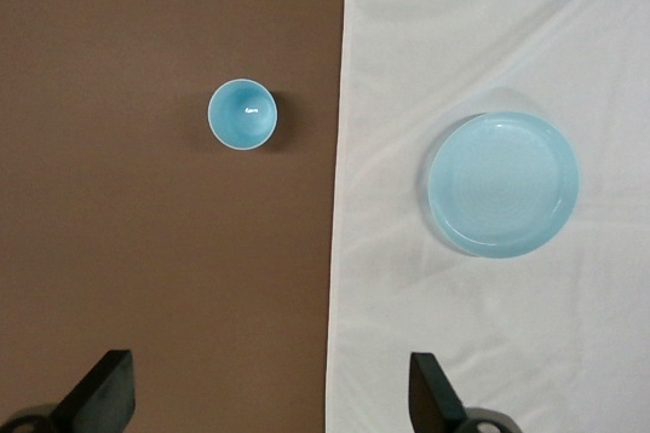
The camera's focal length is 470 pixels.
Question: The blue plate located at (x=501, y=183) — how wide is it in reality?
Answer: 0.191 meters

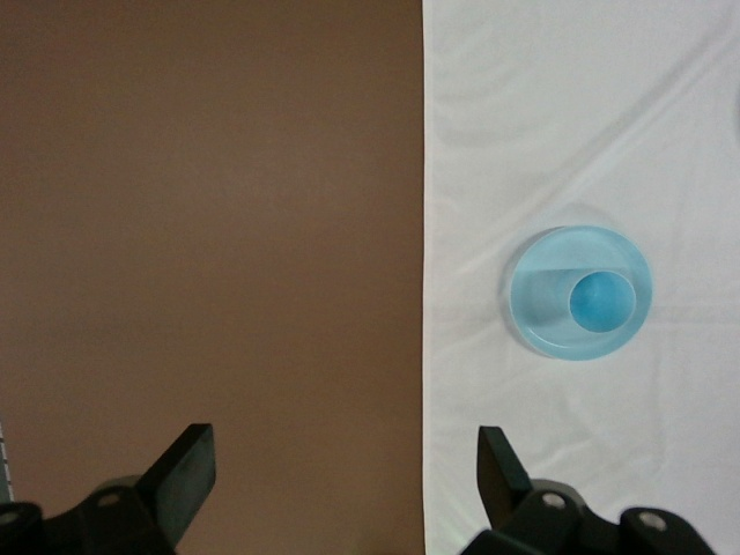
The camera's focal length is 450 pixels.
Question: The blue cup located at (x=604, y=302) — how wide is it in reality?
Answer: 0.186 meters

